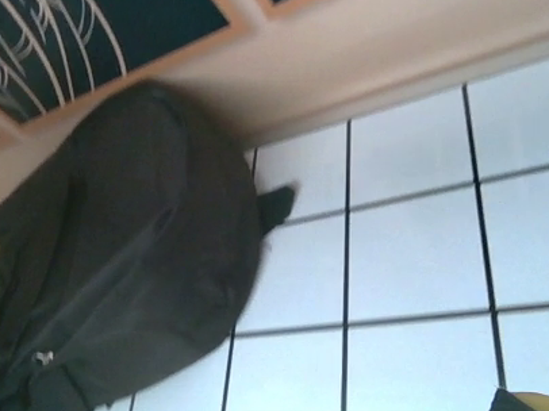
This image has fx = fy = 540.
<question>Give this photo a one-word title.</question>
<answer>Backpack</answer>
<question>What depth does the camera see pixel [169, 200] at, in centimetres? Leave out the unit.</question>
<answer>40.6</answer>
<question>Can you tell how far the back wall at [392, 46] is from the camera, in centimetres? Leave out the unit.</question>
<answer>47.4</answer>
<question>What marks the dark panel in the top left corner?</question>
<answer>It has thin, pale curved lines running across it.</answer>
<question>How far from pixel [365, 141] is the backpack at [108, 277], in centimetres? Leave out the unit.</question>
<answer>24.8</answer>
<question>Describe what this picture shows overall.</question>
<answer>A dark bag that looks like a backpack fills the left side of the picture, next to a surface of pale square tiles. Behind it is a cream-coloured wall with part of a framed dark picture or panel at the top left. The view is tilted and a little blurry.</answer>
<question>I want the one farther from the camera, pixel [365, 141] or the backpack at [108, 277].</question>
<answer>pixel [365, 141]</answer>
